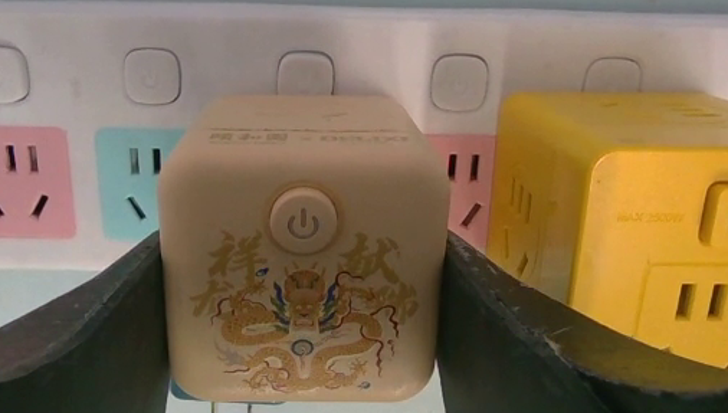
<question>Do you think the surface at <17, 121> or the surface at <370, 351> is closer to the camera?</question>
<answer>surface at <370, 351></answer>
<question>Find which of the beige cube plug at <304, 245> and the surface at <636, 26> lies farther from the camera.</question>
<answer>surface at <636, 26></answer>
<question>Say the depth of the yellow cube adapter at <685, 216>. I need it in m.</question>
<answer>0.123</answer>
<question>Estimate, in the real 3D scene, the distance from the surface at <148, 315> to the yellow cube adapter at <685, 216>. I need it in m.</question>
<answer>0.103</answer>
<question>If you stretched a string from the surface at <17, 121> straight to the beige cube plug at <304, 245>, how long would it be? I need it in m.</question>
<answer>0.101</answer>
<question>Nearer to camera: the surface at <583, 334>, or the surface at <200, 334>?</question>
<answer>surface at <583, 334></answer>
